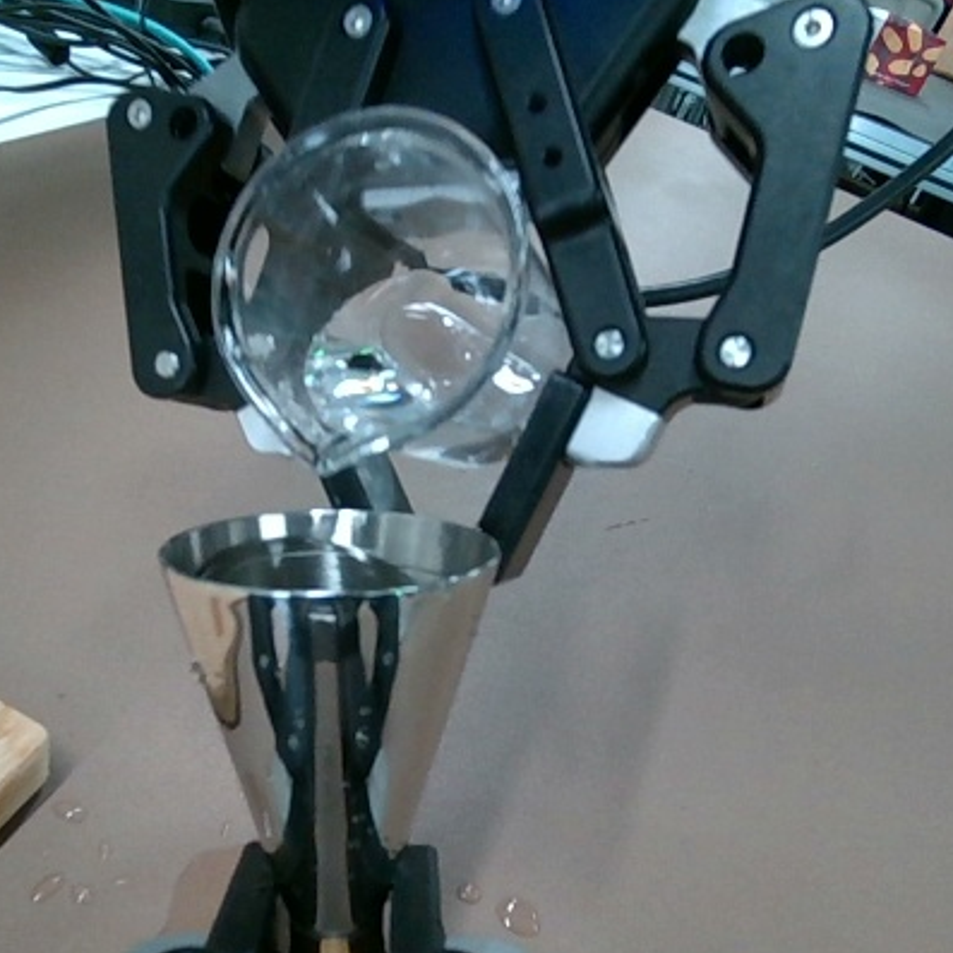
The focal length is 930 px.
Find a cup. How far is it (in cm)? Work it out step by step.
Location: (378, 322)
Edges: (370, 109), (396, 449)
Apparent size = √((396 − 370)² + (449 − 109)²) = 341 px
True size ≈ 5.6 cm
Distance from the camera = focal length × true size / apparent size = 930 × 5.6 / 341 = 15.3 cm
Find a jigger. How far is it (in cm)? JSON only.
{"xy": [322, 682], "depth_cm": 11.3}
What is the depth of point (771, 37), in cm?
15.8
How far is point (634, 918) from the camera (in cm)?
25.1
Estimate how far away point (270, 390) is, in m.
0.168
